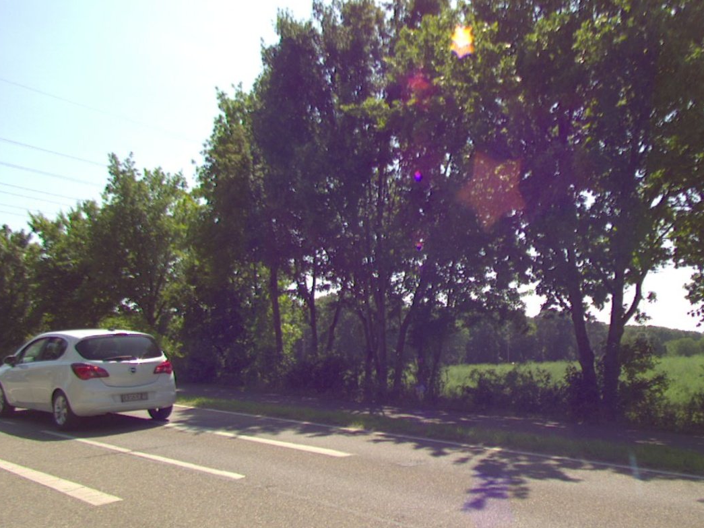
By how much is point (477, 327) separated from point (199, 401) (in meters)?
11.1

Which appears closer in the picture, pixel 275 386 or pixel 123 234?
pixel 275 386

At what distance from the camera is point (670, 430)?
1165cm

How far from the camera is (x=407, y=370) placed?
1699cm

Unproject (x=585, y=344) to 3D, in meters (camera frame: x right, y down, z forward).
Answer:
(5.12, 1.70, 14.24)

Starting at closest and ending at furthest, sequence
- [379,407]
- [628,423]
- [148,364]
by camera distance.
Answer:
1. [148,364]
2. [628,423]
3. [379,407]

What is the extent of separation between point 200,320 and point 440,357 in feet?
33.8

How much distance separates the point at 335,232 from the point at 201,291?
372 inches

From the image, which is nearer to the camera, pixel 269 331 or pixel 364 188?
pixel 364 188

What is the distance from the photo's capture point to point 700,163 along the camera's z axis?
1387 cm

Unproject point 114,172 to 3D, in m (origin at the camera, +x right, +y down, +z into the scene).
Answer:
(-10.38, -3.87, 31.12)

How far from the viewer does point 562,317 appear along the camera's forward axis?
15136 mm

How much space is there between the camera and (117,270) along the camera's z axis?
3281 cm

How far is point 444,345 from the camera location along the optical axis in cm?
1891

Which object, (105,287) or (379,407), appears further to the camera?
(105,287)

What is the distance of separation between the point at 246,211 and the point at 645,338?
11.4 metres

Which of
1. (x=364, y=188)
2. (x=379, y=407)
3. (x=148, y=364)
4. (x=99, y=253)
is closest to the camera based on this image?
(x=148, y=364)

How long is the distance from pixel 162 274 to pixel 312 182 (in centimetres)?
1689

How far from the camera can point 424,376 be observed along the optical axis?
1910 cm

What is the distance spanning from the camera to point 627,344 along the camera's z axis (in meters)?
13.5

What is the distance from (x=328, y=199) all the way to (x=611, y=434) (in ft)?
27.4

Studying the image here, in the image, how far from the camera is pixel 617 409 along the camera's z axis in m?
13.3

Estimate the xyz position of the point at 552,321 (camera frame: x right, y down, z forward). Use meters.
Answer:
(4.50, 1.24, 14.68)
